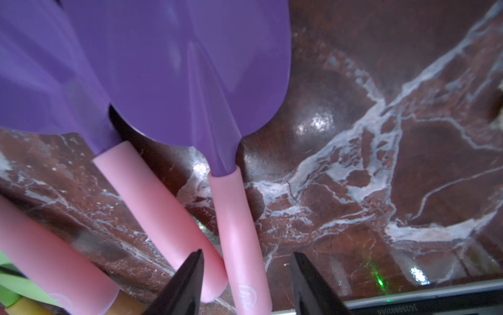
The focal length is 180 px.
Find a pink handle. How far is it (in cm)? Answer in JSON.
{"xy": [236, 218], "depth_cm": 9.4}
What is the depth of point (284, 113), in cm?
8.4
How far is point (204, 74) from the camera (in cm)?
7.3
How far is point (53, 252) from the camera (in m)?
0.119
